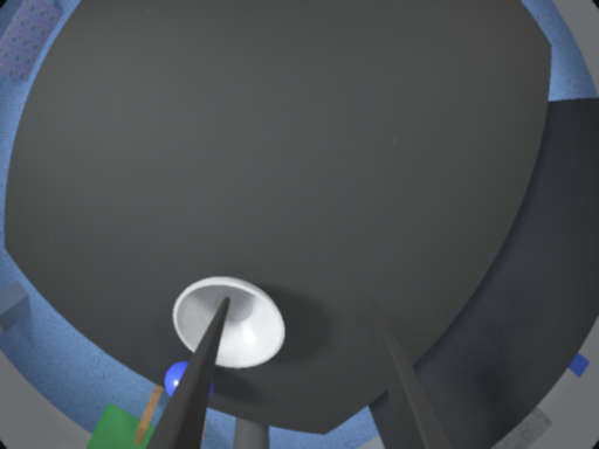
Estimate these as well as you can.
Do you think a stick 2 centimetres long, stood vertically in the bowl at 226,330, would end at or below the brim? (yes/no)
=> Yes.
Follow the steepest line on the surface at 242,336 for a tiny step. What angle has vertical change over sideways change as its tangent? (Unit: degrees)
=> 43
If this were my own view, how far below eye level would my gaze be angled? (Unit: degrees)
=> 75
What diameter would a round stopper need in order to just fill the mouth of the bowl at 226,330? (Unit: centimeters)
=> 10
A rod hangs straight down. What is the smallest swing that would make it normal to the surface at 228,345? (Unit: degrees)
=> 53
